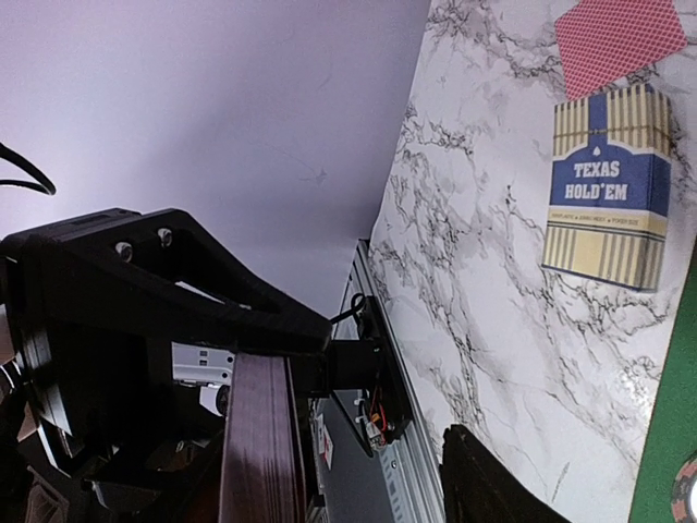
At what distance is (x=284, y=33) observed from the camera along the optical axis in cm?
41.1

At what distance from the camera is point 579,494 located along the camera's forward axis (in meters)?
0.143

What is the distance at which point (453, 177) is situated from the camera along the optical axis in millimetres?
322

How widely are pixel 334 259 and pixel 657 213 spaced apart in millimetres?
532

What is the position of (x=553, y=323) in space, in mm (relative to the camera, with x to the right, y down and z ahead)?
(123, 37, 190)

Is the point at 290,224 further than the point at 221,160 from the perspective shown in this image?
Yes

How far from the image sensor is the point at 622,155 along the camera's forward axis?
12.9 cm

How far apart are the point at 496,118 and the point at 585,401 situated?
20.8 cm

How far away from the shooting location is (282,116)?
0.477 meters

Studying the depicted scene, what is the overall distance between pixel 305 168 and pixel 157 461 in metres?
0.458

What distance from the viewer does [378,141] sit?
1.678 feet

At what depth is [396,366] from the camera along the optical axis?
0.411 metres

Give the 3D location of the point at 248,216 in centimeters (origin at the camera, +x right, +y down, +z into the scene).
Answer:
(-13.9, -6.5, 56.1)

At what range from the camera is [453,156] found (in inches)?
12.71

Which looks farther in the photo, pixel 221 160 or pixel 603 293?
pixel 221 160

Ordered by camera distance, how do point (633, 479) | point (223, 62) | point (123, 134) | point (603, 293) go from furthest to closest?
1. point (123, 134)
2. point (223, 62)
3. point (603, 293)
4. point (633, 479)

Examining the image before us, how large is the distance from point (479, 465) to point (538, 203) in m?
0.187
